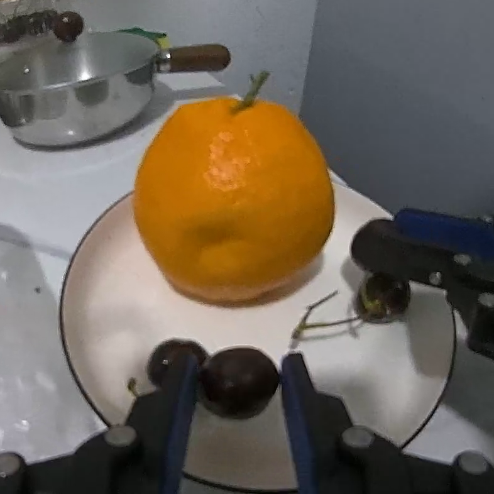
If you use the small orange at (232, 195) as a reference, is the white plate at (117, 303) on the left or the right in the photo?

left

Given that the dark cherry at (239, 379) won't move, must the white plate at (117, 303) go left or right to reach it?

right

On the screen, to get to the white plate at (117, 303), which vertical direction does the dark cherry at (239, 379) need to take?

up

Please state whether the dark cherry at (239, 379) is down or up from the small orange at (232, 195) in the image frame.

down

